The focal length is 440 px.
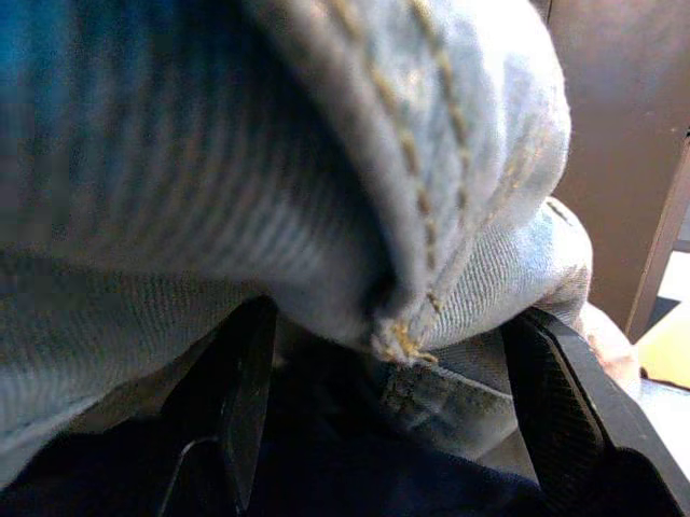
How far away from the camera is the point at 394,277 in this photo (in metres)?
0.060

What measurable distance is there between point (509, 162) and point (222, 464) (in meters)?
0.065

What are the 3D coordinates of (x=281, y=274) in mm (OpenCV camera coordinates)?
(-9, 3, 60)

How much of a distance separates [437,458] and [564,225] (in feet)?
0.247

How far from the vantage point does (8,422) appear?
0.210 ft

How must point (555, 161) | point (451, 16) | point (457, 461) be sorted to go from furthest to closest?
point (457, 461) > point (555, 161) > point (451, 16)

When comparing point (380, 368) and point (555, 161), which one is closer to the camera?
point (555, 161)

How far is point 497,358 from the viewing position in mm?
106

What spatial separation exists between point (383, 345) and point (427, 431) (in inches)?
2.40

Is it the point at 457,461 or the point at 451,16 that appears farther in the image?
the point at 457,461

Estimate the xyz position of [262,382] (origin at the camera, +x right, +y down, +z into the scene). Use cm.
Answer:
(-1.8, 2.8, 9.2)

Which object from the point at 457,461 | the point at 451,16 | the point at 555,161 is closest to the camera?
the point at 451,16

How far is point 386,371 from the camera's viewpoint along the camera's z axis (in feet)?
0.409

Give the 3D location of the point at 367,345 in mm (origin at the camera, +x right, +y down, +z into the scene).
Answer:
(3, 15, 68)

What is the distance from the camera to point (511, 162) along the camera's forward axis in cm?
6.7

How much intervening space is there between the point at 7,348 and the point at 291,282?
4.3cm

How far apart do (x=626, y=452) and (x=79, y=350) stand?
0.085 m

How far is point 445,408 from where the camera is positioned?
11.4cm

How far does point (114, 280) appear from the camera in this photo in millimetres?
67

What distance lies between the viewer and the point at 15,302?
63 mm

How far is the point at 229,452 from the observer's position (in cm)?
7.0

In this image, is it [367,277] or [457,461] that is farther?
[457,461]
